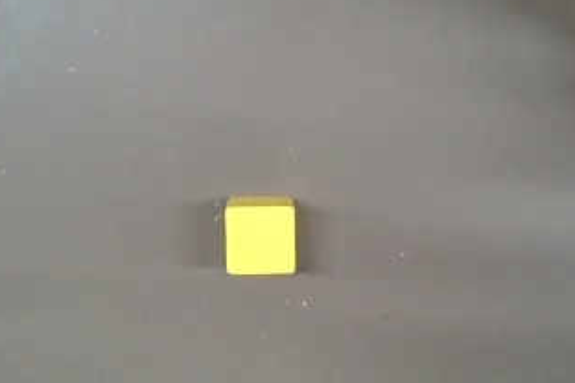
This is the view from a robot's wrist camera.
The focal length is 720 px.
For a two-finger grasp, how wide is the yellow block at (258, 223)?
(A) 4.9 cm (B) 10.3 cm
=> (A)
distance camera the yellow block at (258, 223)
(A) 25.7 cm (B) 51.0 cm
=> (B)
